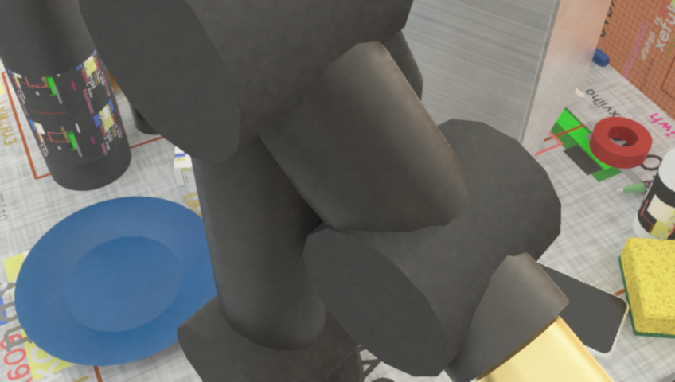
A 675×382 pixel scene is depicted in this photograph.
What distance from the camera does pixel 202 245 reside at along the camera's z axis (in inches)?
28.10

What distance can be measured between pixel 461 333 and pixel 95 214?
1.575 feet

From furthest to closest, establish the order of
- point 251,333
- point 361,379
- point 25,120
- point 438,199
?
point 25,120
point 361,379
point 251,333
point 438,199

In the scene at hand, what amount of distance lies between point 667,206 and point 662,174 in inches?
1.26

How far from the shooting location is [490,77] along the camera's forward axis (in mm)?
676

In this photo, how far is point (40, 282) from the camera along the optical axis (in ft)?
2.253

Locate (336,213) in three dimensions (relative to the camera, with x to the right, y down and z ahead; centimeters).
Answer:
(-0.1, 1.1, 36.3)

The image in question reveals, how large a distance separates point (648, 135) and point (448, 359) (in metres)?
0.540

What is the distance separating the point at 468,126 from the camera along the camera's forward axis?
41.7 centimetres

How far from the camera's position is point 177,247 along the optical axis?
0.721 metres

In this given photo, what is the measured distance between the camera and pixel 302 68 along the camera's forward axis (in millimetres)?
295

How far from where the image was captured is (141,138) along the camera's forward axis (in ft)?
2.722

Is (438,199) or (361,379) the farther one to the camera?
(361,379)

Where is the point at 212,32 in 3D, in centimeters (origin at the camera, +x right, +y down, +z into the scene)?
(-4.5, -5.6, 26.2)

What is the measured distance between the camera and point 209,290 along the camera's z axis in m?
0.677

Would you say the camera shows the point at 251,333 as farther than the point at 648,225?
No

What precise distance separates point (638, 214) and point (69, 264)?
1.835 ft
